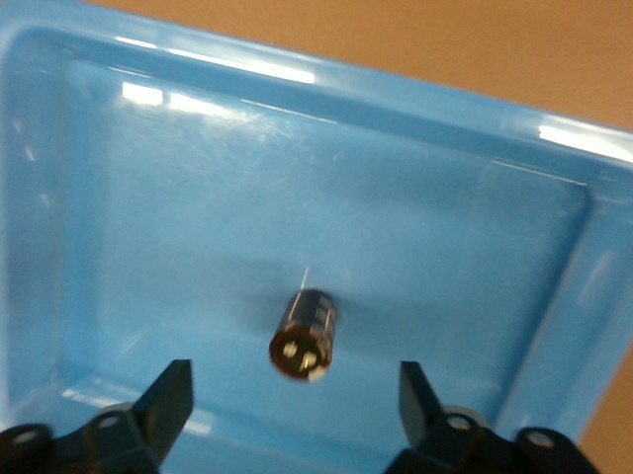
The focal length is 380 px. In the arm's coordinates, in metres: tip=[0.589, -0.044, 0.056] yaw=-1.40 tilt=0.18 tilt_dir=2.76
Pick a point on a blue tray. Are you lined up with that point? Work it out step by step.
Blue tray: pixel (476, 207)
Spot straight below the gripper: (300, 366)
Gap right in the image ≈ 0.088 m
Gap up in the image ≈ 0.067 m
Image right, in the arm's axes = (cos(yaw), sin(yaw)) = (cos(-1.40), sin(-1.40)) = (0.170, -0.985)
Image up, in the arm's axes = (-sin(yaw), cos(yaw)) = (0.985, 0.170)
Move = gap right · image right + gap up · image up = 0.088 · (0.170, -0.985) + 0.067 · (0.985, 0.170) = (0.081, -0.075) m
Target = tip + move = (0.589, -0.044) + (0.081, -0.075) = (0.670, -0.119) m
Distance to move = √(0.081² + (-0.075)²) = 0.110 m
Lined up (within 0.02 m)? 0.110 ≥ 0.02, so no
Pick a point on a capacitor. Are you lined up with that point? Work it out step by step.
Capacitor: pixel (305, 334)
Spot straight below the gripper: (300, 366)
Gap right in the image ≈ 0.003 m
Gap up in the image ≈ 0.016 m
Image right, in the arm's axes = (cos(yaw), sin(yaw)) = (cos(-1.40), sin(-1.40)) = (0.170, -0.985)
Image up, in the arm's axes = (-sin(yaw), cos(yaw)) = (0.985, 0.170)
Move = gap right · image right + gap up · image up = 0.003 · (0.170, -0.985) + 0.016 · (0.985, 0.170) = (0.016, 0.000) m
Target = tip + move = (0.589, -0.044) + (0.016, 0.000) = (0.605, -0.044) m
Distance to move = √(0.016² + 0.000²) = 0.016 m
Lined up (within 0.02 m)? 0.016 < 0.02, so yes
